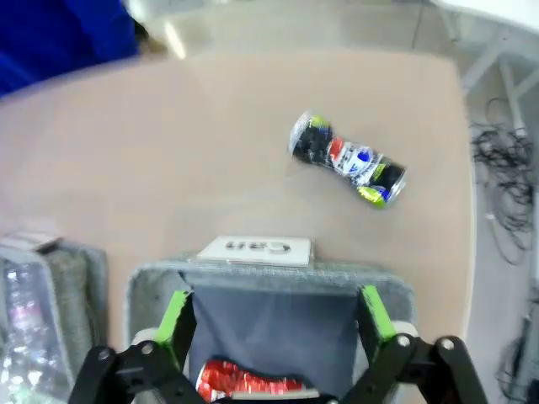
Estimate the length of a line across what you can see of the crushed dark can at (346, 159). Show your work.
True size ≈ 13.1 cm
Edges: (293, 127), (399, 192)
Size in the image = √((399 − 293)² + (192 − 127)²) = 124 px
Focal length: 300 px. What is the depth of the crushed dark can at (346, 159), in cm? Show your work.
Distance from the camera = focal length × true size / size in the image = 300 × 13.1 / 124 = 31.7 cm
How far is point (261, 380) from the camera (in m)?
0.32
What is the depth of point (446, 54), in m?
1.31
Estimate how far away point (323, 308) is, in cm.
32.7
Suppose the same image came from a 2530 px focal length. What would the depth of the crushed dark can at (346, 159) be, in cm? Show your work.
Distance from the camera = focal length × true size / size in the image = 2530 × 13.1 / 124 = 267.3 cm
